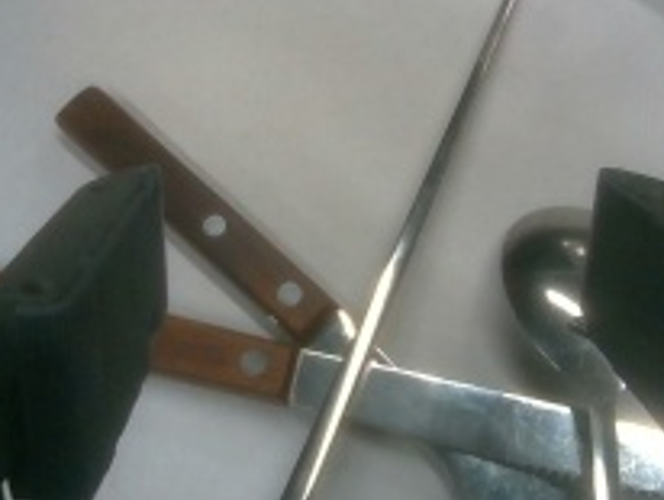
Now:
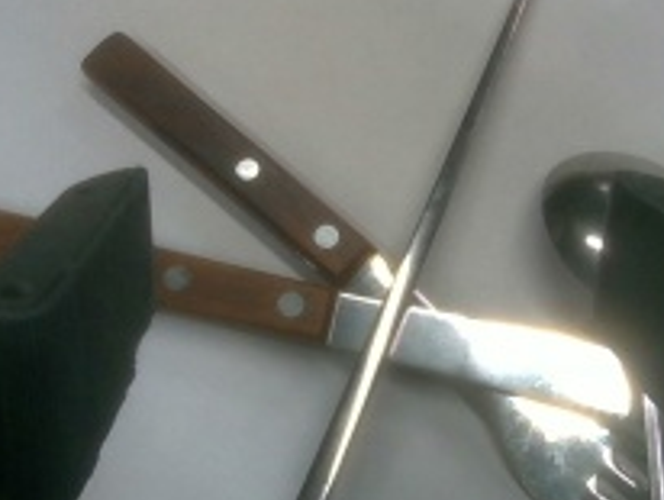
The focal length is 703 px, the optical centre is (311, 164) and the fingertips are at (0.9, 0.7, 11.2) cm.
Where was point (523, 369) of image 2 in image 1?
[481, 426]
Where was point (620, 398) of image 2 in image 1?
[573, 455]
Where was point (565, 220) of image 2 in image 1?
[525, 277]
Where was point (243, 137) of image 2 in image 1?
[211, 192]
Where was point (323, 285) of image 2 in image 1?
[286, 343]
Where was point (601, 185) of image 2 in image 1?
[561, 239]
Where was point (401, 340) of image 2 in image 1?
[362, 395]
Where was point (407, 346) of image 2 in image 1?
[367, 403]
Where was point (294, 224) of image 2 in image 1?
[260, 280]
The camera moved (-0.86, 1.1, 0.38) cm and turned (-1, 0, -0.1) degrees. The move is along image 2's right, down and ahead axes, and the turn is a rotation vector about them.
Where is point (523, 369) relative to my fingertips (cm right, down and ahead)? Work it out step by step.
In image 1: (481, 426)
Lens distortion: small
Corrected for the turn = (481, 426) rotated by (1, 0, 0.1) degrees = (479, 412)
Disparity in x = 479 - 523 = -44 px
Pixels from centre = 479 - 311 = 168 px
Depth = (focal length · move right - pixels from centre · move ahead) / disparity = (703 · (-0.86) - 168 · 0.38) / (-44) = (-604.58 - 63.84) / (-44) = -668.42 / (-44) = 15.2 cm
Right of the camera = (x - centre x) · depth / focal length = (523 - 311) · 15.2 / 703 = 4.6 cm
Down from the camera = (y - centre y) · depth / focal length = (369 - 164) · 15.2 / 703 = 4.4 cm
From the fingertips = (right, down, depth) - fingertips = (4.6, 4.4, 15.2) - (0.9, 0.7, 11.2) = (3.7, 3.7, 4.0) cm
Between the fingers? no
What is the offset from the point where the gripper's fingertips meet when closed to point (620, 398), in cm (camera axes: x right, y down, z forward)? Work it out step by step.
In image 1: (573, 455)
Lens distortion: small
Corrected for the turn = (573, 455) rotated by (1, 0, 0.1) degrees = (571, 441)
Disparity in x = 571 - 620 = -49 px
Pixels from centre = 571 - 311 = 260 px
Depth = (focal length · move right - pixels from centre · move ahead) / disparity = (703 · (-0.86) - 260 · 0.38) / (-49) = (-604.58 - 98.8) / (-49) = -703.38 / (-49) = 14.4 cm
Right of the camera = (x - centre x) · depth / focal length = (620 - 311) · 14.4 / 703 = 6.3 cm
Down from the camera = (y - centre y) · depth / focal length = (398 - 164) · 14.4 / 703 = 4.8 cm
From the fingertips = (right, down, depth) - fingertips = (6.3, 4.8, 14.4) - (0.9, 0.7, 11.2) = (5.4, 4.1, 3.2) cm
Between the fingers? no
